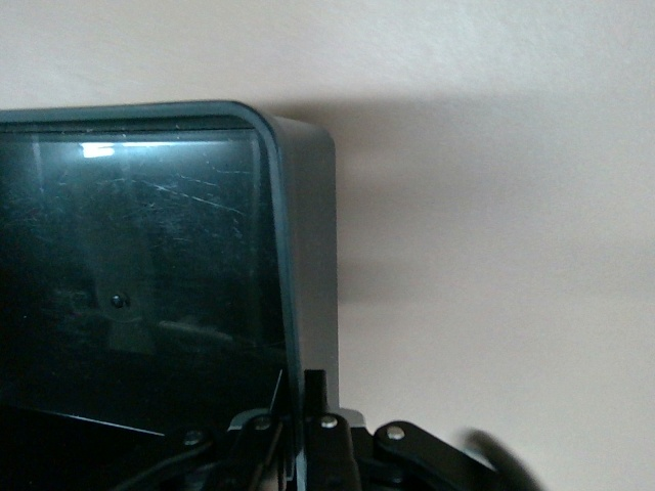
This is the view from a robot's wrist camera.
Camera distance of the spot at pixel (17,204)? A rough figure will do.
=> 23 centimeters.
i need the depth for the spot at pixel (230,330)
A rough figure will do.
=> 23 centimeters.
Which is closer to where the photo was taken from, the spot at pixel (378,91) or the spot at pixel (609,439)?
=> The spot at pixel (378,91).
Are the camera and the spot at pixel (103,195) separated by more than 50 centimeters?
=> No.
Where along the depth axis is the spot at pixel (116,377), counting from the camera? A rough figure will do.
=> 25 centimeters.
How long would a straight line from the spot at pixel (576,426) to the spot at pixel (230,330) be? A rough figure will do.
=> 25 centimeters.
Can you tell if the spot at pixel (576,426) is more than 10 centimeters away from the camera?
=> Yes.
